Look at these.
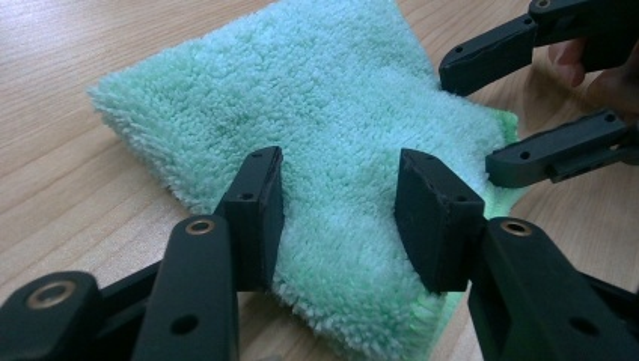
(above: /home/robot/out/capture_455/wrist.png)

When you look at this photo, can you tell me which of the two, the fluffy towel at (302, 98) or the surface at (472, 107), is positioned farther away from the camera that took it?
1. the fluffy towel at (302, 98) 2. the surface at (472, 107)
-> 2
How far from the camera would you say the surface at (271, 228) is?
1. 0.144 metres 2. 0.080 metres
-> 2
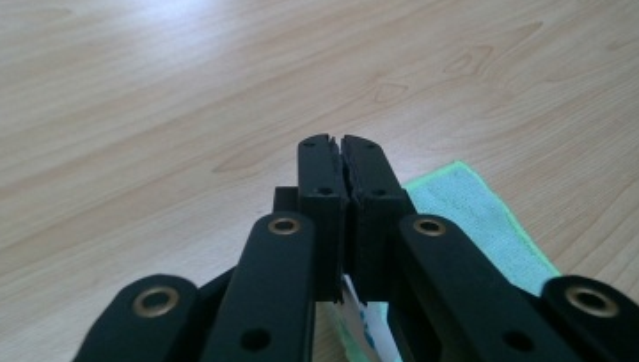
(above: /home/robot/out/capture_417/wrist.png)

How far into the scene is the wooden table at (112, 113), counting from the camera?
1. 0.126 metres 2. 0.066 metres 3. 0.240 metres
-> 3
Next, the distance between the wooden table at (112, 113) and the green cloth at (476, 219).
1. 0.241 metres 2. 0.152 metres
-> 1
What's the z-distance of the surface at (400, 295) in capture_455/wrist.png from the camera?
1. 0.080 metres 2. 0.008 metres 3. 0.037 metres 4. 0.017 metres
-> 1
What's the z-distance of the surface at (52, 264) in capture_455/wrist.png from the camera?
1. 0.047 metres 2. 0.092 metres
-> 2
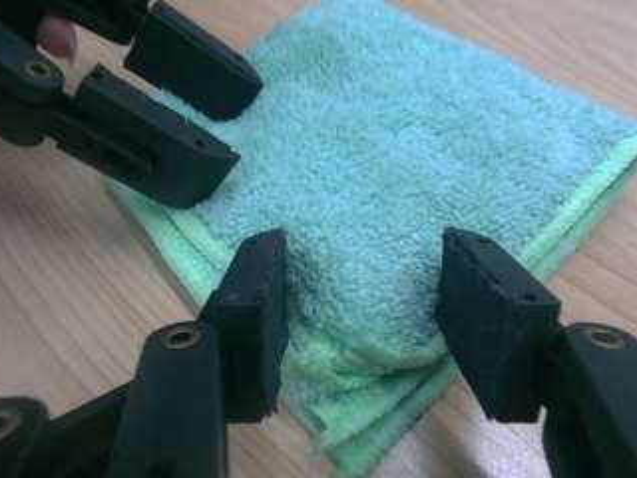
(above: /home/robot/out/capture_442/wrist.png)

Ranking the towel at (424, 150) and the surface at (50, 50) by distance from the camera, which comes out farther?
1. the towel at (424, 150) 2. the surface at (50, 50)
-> 2
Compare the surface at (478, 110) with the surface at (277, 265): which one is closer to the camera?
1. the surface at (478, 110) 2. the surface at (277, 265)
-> 2
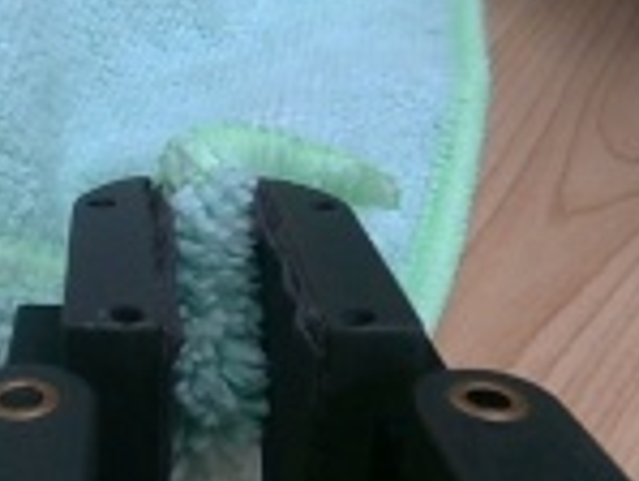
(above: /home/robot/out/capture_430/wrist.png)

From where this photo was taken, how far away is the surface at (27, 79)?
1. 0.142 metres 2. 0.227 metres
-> 1
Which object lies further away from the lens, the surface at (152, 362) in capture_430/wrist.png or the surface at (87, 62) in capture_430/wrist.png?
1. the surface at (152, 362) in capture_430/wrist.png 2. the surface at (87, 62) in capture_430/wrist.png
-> 2
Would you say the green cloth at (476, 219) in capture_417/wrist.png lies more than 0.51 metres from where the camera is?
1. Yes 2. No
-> 2
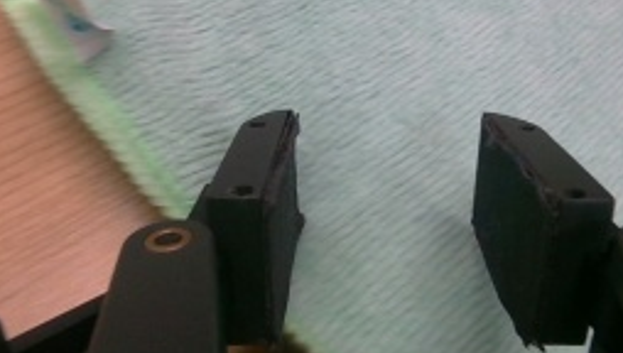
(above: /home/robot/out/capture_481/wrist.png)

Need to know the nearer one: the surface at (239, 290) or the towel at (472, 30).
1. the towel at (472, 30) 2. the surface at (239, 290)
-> 2
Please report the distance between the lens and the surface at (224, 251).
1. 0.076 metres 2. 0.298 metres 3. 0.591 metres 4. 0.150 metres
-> 1
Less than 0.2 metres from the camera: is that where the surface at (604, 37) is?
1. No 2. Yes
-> 2
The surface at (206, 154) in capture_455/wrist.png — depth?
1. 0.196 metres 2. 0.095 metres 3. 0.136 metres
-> 2
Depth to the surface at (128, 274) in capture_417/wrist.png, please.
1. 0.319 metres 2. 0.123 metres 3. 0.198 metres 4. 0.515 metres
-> 3
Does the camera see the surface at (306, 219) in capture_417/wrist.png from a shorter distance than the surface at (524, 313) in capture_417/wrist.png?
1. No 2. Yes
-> 1
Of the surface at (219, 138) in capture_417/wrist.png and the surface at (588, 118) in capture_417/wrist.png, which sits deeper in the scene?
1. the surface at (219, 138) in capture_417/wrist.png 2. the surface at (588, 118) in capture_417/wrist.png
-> 2
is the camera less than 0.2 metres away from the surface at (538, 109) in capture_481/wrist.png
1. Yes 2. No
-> 1
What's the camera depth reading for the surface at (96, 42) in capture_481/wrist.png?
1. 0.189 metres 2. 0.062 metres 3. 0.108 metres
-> 3
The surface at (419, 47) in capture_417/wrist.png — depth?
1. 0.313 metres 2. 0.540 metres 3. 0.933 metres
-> 1
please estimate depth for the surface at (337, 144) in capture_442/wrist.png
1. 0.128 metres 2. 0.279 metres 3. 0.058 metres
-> 1
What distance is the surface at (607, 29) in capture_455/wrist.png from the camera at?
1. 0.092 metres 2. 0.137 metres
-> 2
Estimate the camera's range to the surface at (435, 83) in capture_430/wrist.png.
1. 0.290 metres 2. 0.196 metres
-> 2
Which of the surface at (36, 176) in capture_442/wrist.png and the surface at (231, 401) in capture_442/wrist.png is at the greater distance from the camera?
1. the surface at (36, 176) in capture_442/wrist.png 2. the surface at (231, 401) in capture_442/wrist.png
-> 1
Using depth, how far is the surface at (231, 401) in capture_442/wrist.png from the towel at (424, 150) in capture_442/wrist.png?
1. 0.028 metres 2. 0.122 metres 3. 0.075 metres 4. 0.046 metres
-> 3
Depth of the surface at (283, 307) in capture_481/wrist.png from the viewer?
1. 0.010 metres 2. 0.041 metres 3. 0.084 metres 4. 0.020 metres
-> 3
